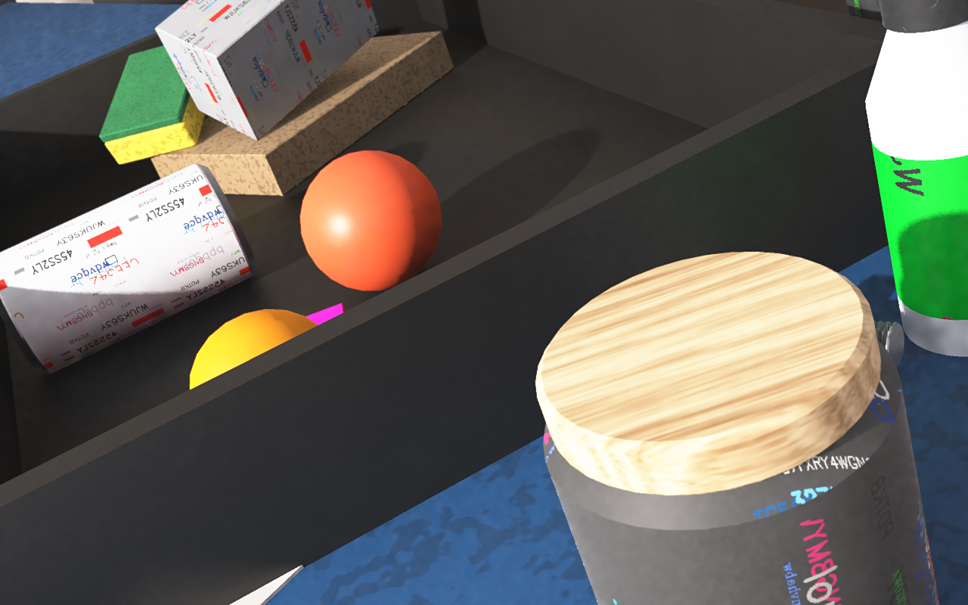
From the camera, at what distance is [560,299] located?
1.343 ft

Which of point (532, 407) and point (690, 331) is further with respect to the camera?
point (532, 407)

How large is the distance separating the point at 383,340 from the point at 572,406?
135 millimetres

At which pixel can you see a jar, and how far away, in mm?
(735, 440), 238 mm

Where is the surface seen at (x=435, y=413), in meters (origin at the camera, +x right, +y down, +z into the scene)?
(-0.017, 0.039, 0.405)

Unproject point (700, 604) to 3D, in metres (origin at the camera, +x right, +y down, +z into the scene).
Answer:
(0.048, 0.067, 0.259)

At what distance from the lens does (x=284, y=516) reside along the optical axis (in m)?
0.395

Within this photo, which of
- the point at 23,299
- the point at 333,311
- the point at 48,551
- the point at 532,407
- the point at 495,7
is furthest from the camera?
the point at 495,7

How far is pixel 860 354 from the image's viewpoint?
9.78 inches

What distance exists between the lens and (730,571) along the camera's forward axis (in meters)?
0.251

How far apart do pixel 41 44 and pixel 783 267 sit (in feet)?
4.447

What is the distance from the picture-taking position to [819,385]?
24.2 cm

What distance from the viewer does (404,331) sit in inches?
15.32

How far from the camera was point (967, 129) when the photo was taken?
34.7cm

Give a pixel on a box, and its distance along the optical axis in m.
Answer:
[262, 54], 0.701 m

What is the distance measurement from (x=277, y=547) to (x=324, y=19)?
0.422 metres

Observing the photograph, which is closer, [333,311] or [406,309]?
[406,309]

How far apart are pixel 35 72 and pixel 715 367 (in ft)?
4.011

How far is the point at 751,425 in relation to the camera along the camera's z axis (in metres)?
0.238
